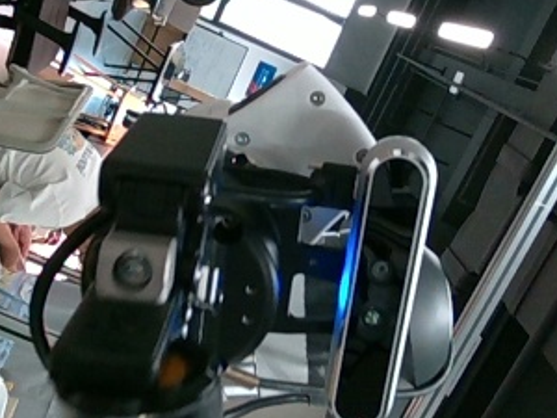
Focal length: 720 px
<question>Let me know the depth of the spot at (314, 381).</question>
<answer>Approximately 38.0 cm</answer>
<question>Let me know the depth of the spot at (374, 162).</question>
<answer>Approximately 31.7 cm</answer>
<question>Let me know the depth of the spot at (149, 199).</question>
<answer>Approximately 26.2 cm</answer>
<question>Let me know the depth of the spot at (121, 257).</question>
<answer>Approximately 25.6 cm</answer>
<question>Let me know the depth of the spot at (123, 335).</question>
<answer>Approximately 24.6 cm</answer>
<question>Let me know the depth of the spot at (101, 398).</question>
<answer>Approximately 24.3 cm</answer>
